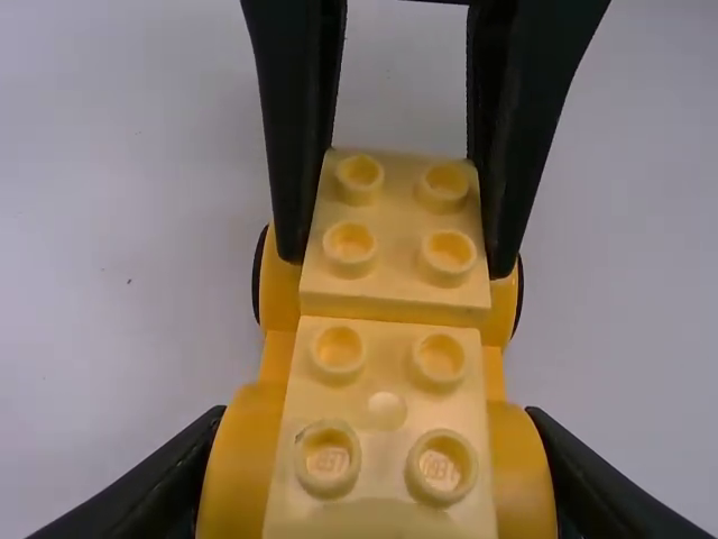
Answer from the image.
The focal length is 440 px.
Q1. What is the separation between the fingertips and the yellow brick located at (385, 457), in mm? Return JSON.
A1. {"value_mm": 33}

